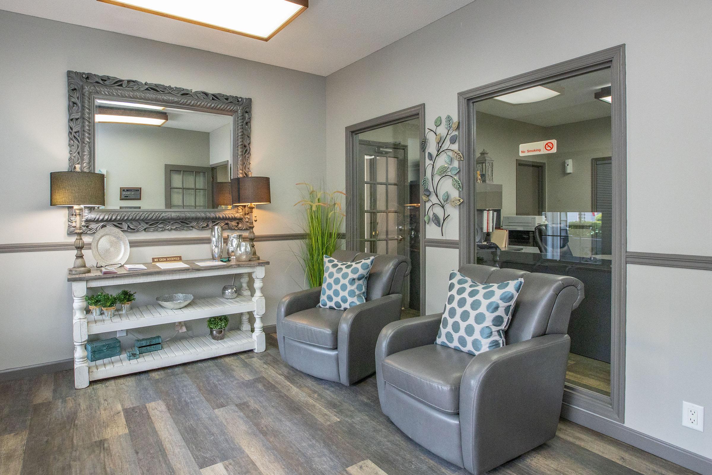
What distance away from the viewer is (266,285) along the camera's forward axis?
4.35 meters

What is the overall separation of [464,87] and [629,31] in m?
1.10

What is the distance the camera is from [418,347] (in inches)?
96.7

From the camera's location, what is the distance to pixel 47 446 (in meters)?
2.21

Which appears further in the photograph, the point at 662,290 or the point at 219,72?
the point at 219,72

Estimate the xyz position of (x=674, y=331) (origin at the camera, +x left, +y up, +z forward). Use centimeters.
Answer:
(-154, -46, 208)

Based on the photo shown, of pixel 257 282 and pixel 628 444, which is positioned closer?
pixel 628 444

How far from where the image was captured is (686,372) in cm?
205

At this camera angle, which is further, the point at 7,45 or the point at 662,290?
the point at 7,45

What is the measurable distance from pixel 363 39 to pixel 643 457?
11.4 feet

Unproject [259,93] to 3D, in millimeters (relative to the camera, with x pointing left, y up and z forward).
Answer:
(945, 1408, 4227)

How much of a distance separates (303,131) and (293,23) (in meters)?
1.35

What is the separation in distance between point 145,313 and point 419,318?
86.1 inches

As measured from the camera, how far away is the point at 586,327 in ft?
8.53

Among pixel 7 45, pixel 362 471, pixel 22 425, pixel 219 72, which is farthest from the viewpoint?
pixel 219 72

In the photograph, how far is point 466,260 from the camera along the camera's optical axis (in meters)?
3.16

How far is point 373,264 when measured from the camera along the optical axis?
131 inches

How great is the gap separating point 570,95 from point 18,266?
3.96 metres

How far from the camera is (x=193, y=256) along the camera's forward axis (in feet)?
12.8

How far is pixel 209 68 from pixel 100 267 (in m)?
1.98

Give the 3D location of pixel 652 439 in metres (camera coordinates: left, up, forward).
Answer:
(-1.48, -1.01, 2.16)

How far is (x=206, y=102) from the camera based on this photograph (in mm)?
3887

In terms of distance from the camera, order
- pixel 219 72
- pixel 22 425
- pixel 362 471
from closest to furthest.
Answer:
pixel 362 471 → pixel 22 425 → pixel 219 72
